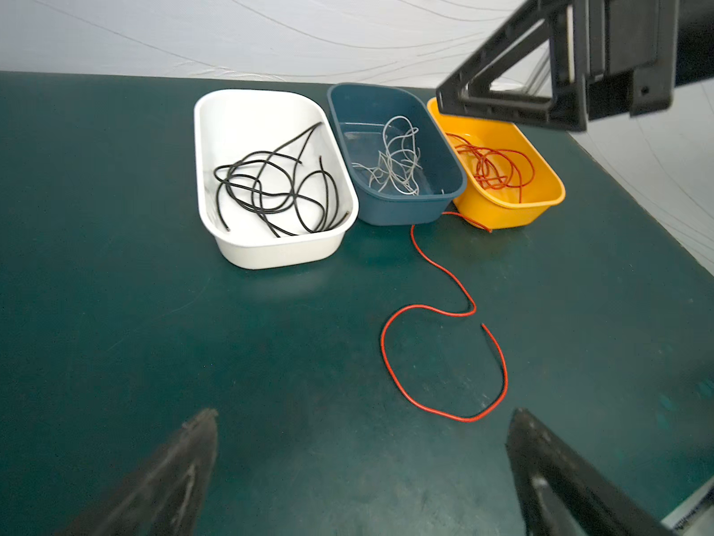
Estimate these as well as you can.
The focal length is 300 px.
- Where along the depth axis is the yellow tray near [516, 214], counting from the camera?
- 16.5 inches
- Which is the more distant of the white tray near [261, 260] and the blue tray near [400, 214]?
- the blue tray
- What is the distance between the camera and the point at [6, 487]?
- 8.5 inches
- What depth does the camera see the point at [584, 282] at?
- 17.5 inches
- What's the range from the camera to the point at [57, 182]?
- 13.6 inches
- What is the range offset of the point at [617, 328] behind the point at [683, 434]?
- 2.5 inches
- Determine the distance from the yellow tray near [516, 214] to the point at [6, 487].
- 21.9 inches
